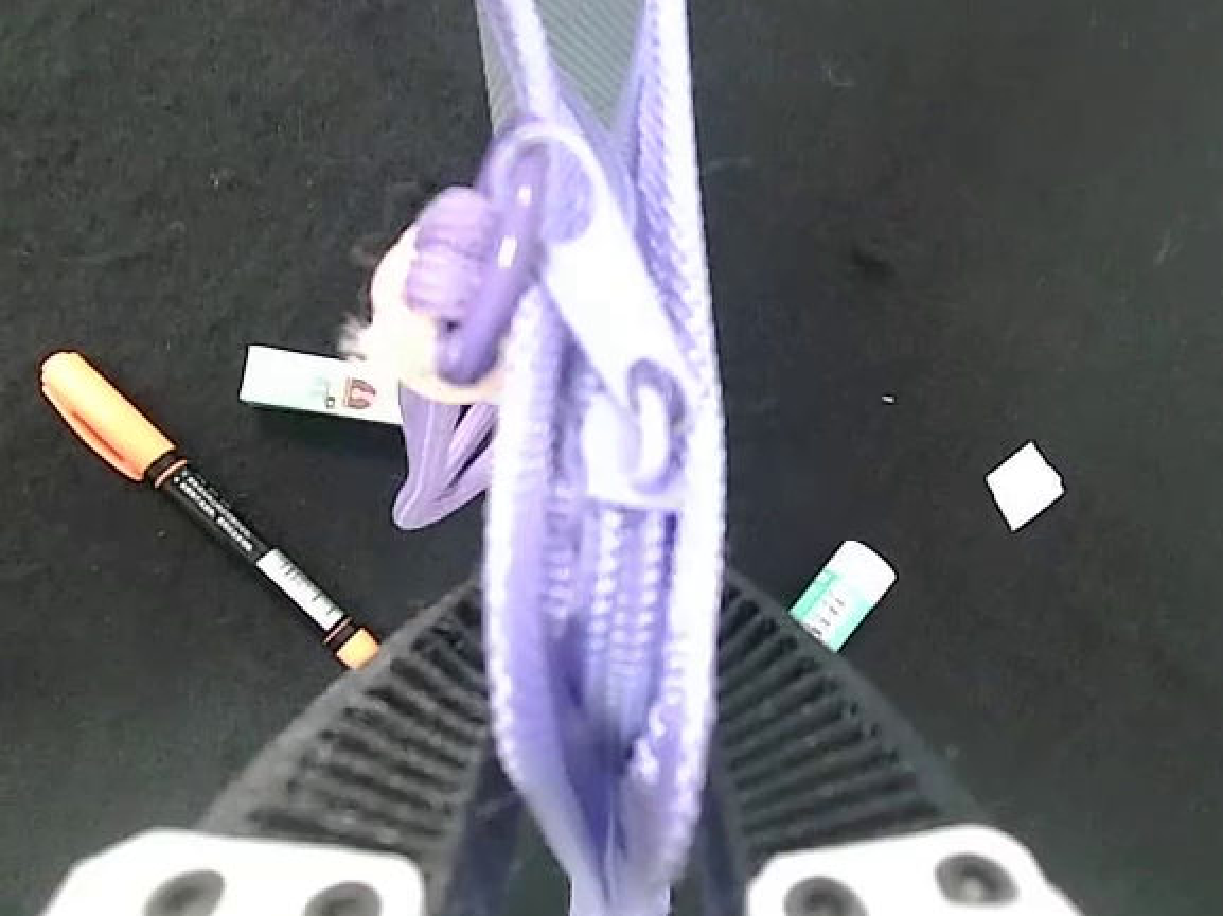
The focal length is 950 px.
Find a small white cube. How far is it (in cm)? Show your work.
Position in the image: (1024, 482)
Edges: (998, 506), (1048, 466)
Span in the image = sqrt((1048 - 998)^2 + (506 - 466)^2) = 64 px
Actual span: about 2.4 cm
Distance = focal length * actual span / span in the image = 950 * 2.4 / 64 = 35.6 cm
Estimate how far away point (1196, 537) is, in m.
0.355
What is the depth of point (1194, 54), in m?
0.368
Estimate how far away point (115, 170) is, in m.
0.292
